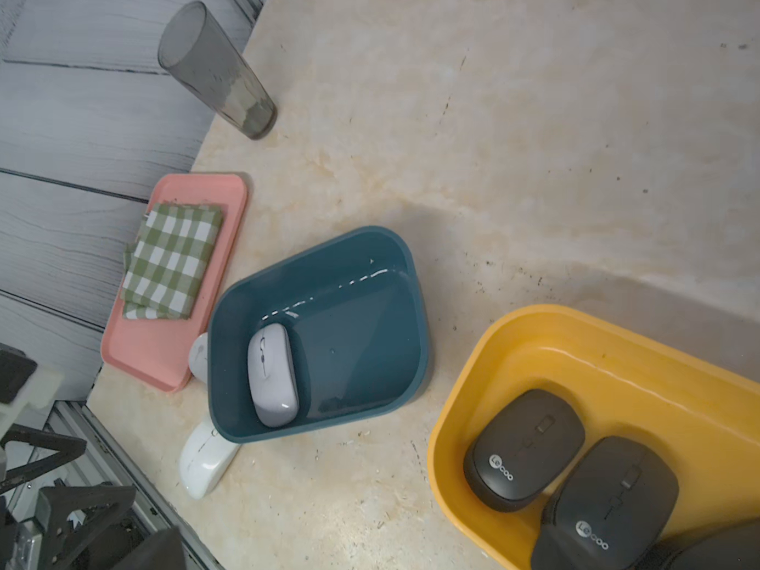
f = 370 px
Where is the yellow bin near (758,453) left-right relative to the gripper fingers, and how far? I need it in cm. A rough figure will do. Reply in plain English.
26 cm to the right, more or less.

How far forward is the yellow bin near (758,453), measured from the fingertips along where the gripper points? I need it in cm. A rough figure will do. Reply in plain English.
12 cm in the pointing direction.

In 3D, how far are the fingertips from the blue bin near (341,294)? I need it in cm. A rough figure will do. Reply in plain English.
Looks like 33 cm.

